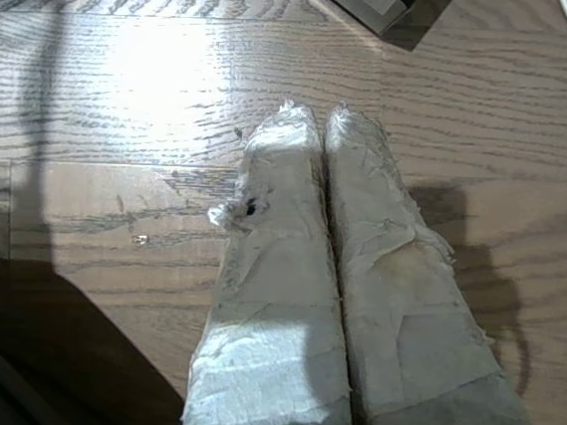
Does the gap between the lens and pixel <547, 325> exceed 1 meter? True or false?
False.

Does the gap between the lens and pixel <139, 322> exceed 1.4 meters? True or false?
False.

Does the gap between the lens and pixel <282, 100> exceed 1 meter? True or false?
False.

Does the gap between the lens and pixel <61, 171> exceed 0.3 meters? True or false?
True.

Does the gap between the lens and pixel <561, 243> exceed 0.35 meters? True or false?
True.

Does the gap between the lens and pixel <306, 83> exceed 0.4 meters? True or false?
True.

